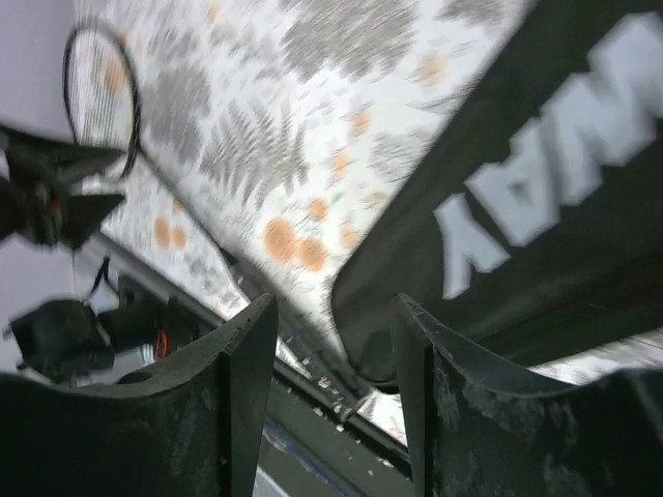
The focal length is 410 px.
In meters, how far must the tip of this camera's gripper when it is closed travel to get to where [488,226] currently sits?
0.123

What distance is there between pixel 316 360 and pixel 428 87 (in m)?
0.222

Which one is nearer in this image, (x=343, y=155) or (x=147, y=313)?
(x=343, y=155)

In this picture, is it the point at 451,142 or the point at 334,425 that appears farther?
the point at 334,425

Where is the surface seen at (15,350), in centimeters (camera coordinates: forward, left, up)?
(69.6, 55.7, -17.0)

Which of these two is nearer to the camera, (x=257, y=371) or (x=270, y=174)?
(x=257, y=371)

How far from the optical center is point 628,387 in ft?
0.111

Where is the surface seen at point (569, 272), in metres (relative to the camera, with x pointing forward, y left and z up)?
(0.198, -0.115, -0.010)

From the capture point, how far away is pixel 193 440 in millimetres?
67

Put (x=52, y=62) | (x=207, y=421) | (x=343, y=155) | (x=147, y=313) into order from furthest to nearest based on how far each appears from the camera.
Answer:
(x=52, y=62) → (x=147, y=313) → (x=343, y=155) → (x=207, y=421)

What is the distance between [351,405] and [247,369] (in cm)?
22.9

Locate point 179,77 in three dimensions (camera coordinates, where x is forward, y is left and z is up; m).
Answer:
(0.429, 0.166, 0.187)

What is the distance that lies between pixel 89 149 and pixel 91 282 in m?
0.405

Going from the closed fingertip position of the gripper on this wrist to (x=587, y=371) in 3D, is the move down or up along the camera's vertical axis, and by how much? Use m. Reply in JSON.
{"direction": "down", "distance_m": 0.046}

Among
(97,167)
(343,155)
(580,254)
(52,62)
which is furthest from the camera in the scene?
(52,62)

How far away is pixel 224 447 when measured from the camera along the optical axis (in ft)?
0.276

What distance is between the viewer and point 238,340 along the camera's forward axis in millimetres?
98

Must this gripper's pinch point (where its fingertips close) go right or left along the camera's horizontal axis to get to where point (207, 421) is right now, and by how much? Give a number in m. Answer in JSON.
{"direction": "left", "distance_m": 0.022}

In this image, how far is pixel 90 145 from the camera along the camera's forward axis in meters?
0.369

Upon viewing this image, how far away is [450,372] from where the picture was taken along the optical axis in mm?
79

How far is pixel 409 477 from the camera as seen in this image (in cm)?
31.5

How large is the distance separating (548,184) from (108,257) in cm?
62.0

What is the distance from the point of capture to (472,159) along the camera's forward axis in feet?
0.766

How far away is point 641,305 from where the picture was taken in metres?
0.196

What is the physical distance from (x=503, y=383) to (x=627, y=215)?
154mm

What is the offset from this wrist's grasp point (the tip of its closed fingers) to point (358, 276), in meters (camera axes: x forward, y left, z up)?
(0.145, -0.019, 0.002)

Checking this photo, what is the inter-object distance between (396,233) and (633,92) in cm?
14.4
